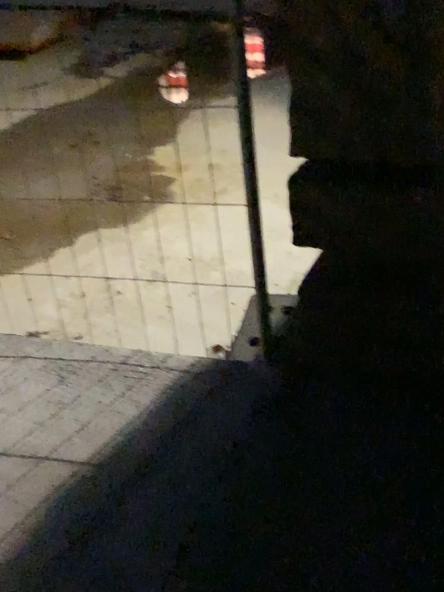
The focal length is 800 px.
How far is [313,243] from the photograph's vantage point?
2.22 meters

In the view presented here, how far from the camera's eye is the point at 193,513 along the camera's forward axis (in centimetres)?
193

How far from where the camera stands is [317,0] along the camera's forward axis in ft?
6.09

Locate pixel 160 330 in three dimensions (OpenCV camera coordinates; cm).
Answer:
(-25, 14, 322)

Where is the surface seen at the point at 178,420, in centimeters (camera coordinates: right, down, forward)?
(-12, 35, 225)

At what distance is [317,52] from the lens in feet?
6.27

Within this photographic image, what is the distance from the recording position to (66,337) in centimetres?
311

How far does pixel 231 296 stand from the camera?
3478mm

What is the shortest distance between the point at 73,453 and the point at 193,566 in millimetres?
542

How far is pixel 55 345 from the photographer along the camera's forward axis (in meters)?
2.71

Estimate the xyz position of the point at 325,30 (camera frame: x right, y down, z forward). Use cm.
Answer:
(24, -63, 188)

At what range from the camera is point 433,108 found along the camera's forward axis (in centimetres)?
184

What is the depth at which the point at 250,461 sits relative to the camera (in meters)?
2.07
